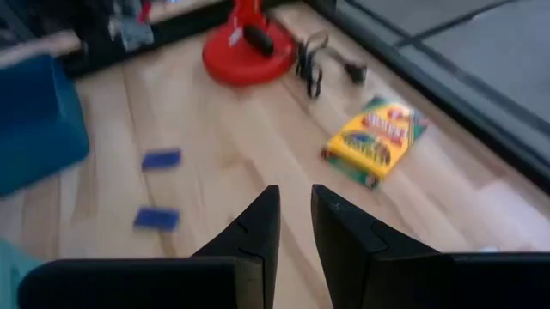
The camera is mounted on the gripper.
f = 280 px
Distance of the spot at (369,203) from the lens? Looks like 27.8 centimeters.
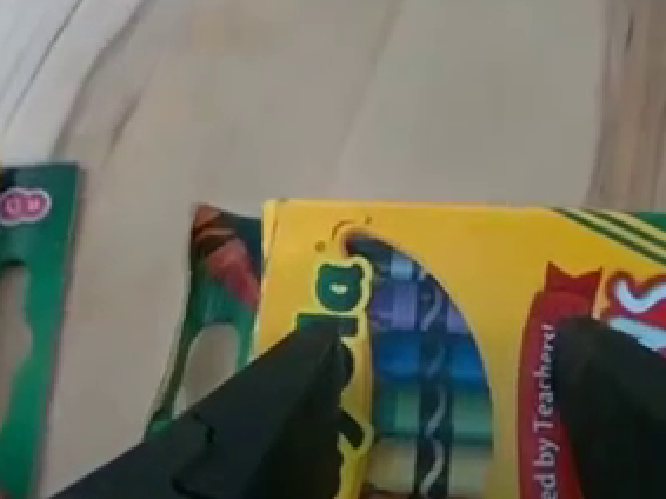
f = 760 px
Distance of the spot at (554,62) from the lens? Looks like 13.8 centimeters.
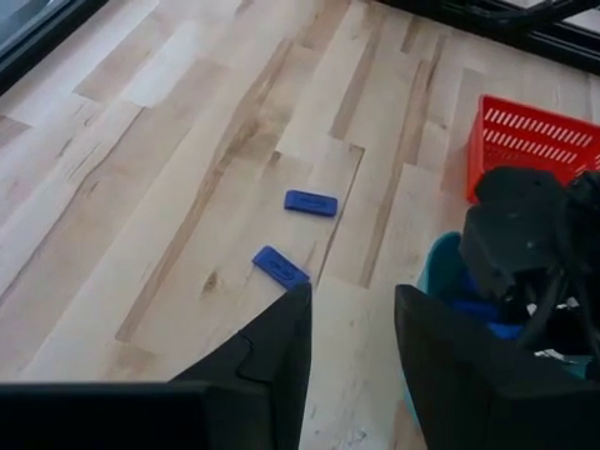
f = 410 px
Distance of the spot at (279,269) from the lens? Looks like 34.5 centimeters.
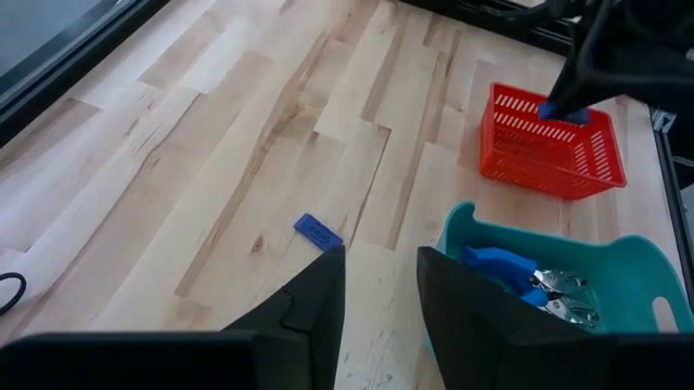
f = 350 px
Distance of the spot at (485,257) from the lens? Looks like 30.9 centimeters.
